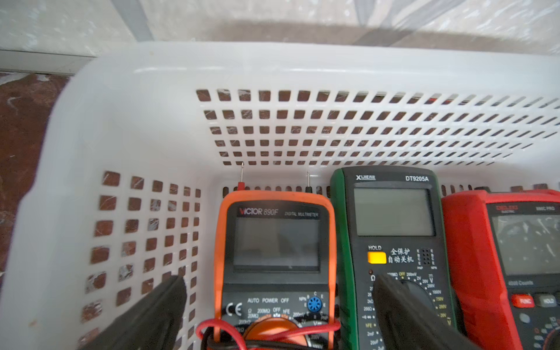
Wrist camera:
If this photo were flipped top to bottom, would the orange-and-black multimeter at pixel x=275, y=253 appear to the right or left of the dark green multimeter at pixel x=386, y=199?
left
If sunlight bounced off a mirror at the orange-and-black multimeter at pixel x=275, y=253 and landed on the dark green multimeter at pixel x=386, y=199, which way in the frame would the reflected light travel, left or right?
right
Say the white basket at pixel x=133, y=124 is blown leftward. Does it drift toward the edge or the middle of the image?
the edge
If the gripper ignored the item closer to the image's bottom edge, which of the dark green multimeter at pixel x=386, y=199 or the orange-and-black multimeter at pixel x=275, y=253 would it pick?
the dark green multimeter
